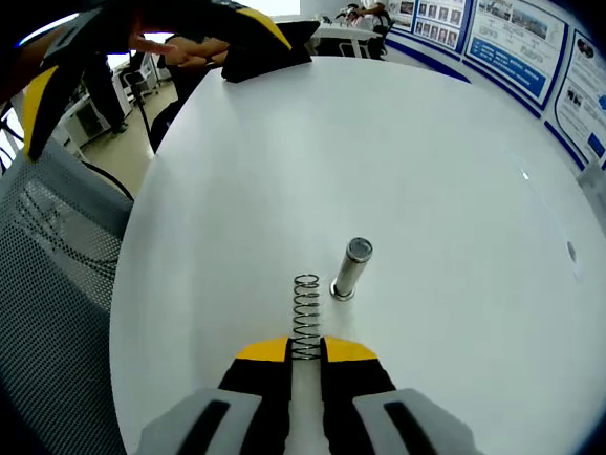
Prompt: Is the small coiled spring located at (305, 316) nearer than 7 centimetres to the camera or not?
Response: no

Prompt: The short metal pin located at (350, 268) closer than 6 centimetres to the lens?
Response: no

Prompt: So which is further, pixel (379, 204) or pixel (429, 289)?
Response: pixel (379, 204)

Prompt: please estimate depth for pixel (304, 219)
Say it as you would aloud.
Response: seventeen centimetres

